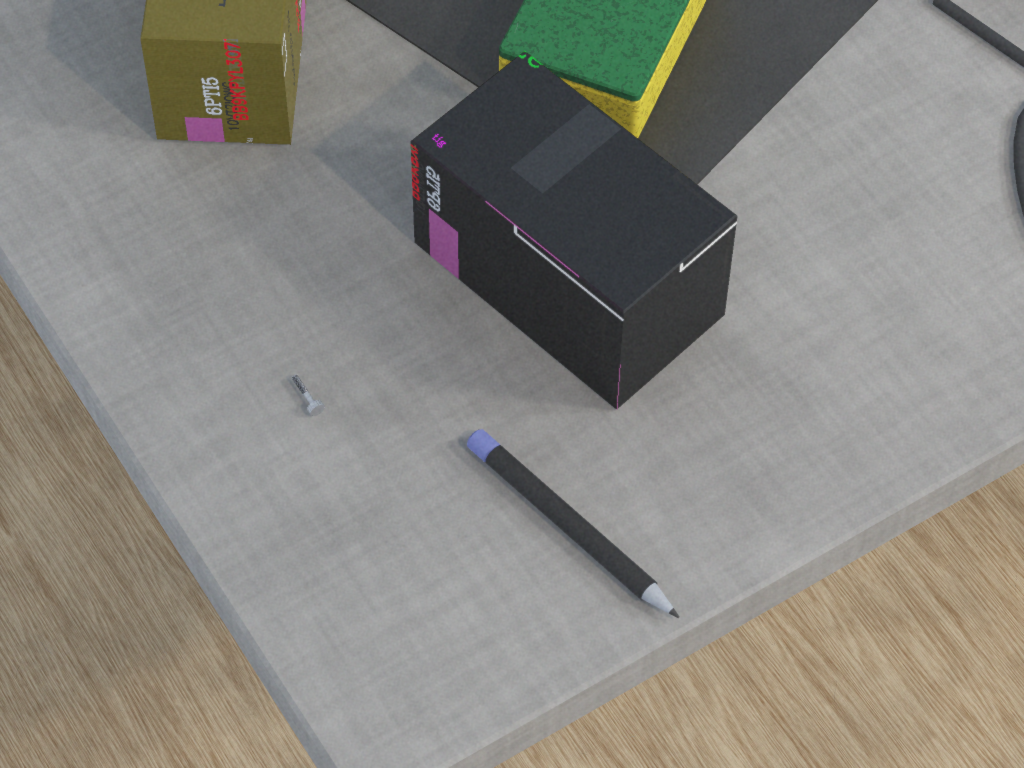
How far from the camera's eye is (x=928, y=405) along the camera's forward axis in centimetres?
119.5

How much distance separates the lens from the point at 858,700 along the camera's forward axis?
1.931 meters

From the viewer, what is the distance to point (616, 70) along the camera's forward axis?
1.243m

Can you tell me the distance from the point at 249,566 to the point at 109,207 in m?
0.194

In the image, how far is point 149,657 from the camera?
6.381 feet

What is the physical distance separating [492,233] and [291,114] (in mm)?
139

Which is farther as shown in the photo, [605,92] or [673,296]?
[605,92]

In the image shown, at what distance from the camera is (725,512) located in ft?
3.827

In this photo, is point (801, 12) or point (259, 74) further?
point (801, 12)

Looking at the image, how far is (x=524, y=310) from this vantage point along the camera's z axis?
119.7 centimetres

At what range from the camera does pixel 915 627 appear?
6.435 ft

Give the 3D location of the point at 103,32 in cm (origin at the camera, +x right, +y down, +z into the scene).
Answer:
(-18.9, -16.3, 130.0)

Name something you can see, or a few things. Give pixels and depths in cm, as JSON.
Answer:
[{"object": "box", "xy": [571, 228], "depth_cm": 115.1}]

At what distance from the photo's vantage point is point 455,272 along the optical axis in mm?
1225

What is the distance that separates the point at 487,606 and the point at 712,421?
13.0cm

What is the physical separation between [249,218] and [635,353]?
19.4 cm

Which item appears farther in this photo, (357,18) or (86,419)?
(86,419)

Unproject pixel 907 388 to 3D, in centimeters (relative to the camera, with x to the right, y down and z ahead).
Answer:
(16.9, 0.2, 120.0)
